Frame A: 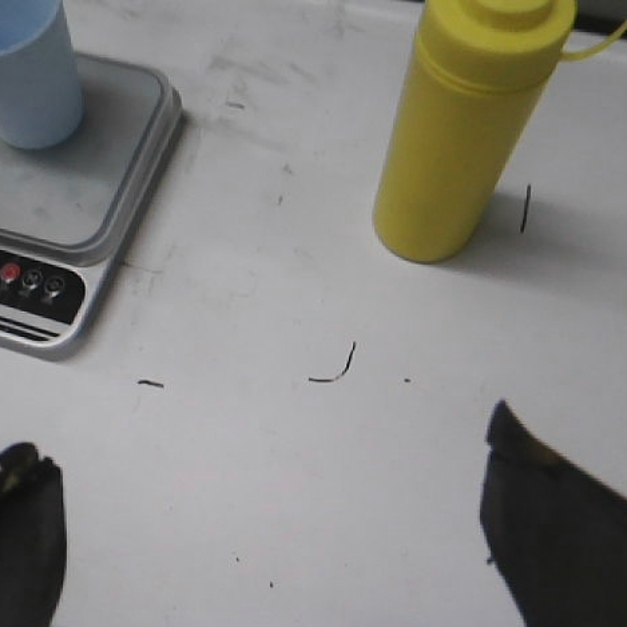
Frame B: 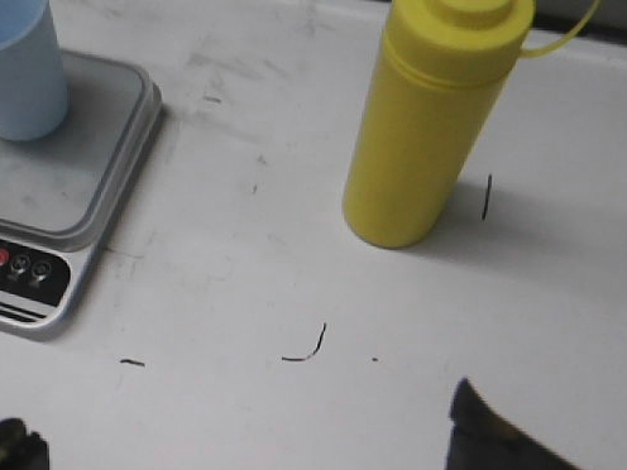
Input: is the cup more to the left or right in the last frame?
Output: Left.
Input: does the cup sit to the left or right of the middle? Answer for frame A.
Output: Left.
